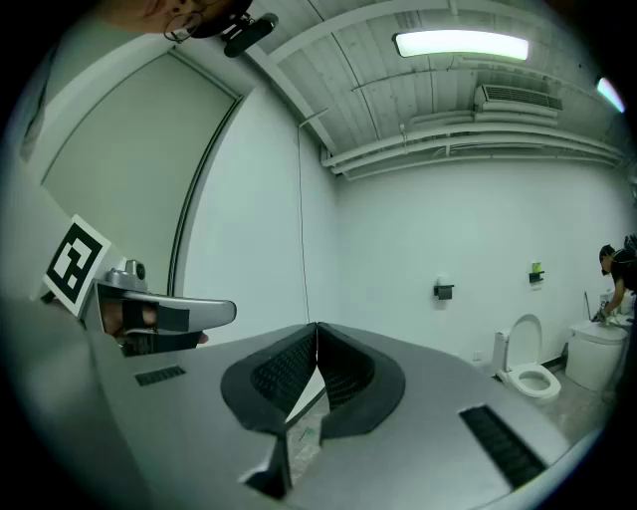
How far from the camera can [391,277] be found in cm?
149.8

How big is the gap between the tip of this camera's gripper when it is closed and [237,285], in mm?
701

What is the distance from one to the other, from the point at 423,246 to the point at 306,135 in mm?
1749

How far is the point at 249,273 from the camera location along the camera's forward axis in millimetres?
748

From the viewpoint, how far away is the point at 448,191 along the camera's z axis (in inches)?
51.28

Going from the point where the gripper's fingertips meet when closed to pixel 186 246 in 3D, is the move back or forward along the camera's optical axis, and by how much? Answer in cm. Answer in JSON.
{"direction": "forward", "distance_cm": 39.3}

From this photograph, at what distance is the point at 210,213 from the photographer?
0.590m

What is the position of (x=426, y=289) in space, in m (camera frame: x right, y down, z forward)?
(1.076, 0.374, 1.293)

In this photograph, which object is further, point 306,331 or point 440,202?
point 440,202

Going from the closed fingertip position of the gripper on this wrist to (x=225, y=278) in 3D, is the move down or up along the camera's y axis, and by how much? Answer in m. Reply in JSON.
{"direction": "down", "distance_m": 0.070}

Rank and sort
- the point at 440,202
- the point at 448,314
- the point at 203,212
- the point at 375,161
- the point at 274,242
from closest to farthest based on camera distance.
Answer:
the point at 203,212 → the point at 274,242 → the point at 448,314 → the point at 440,202 → the point at 375,161

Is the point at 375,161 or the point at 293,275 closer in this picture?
the point at 293,275

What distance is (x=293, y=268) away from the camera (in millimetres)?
1065

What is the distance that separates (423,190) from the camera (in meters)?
1.455

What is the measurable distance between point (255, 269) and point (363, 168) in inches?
73.05

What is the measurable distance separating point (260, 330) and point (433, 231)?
176.2 centimetres

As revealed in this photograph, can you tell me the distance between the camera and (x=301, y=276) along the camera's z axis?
1.139 meters

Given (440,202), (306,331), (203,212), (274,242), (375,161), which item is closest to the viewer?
(306,331)

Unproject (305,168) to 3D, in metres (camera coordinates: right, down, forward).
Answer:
(-0.132, -0.805, 1.348)

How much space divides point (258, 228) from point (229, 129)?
629mm

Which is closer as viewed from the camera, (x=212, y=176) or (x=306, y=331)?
(x=306, y=331)

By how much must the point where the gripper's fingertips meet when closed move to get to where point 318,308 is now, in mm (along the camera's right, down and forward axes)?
(10, 453, 1194)

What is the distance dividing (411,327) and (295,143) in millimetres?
2135

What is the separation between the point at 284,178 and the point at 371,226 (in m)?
1.127

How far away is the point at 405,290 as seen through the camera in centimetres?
139.8

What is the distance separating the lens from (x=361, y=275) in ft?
5.470

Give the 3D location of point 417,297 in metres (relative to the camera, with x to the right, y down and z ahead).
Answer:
(0.995, 0.458, 1.324)
